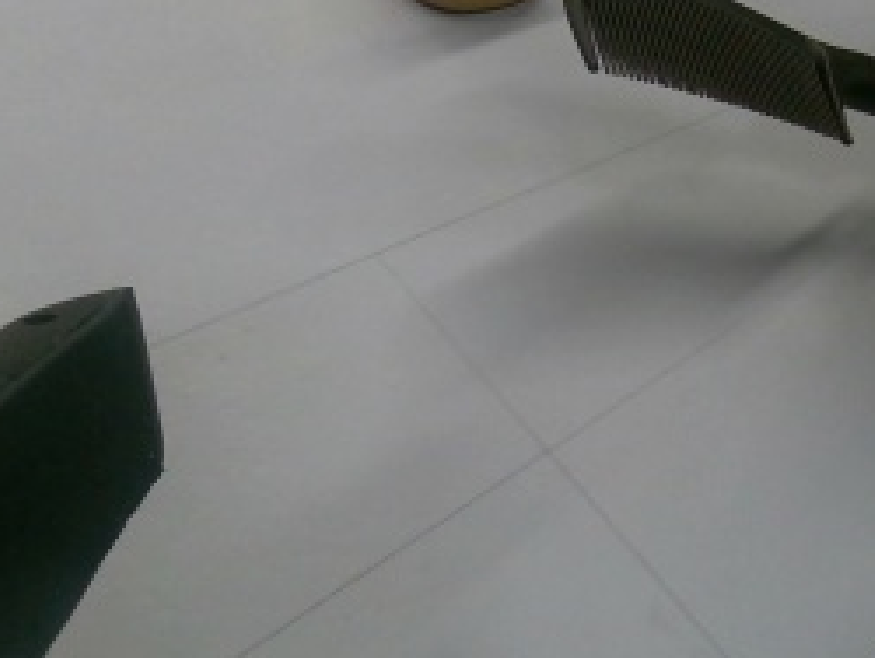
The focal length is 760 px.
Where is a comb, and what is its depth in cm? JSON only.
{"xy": [670, 36], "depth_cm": 23.5}
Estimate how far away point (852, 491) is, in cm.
25.1
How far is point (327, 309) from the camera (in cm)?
24.7
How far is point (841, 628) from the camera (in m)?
0.22
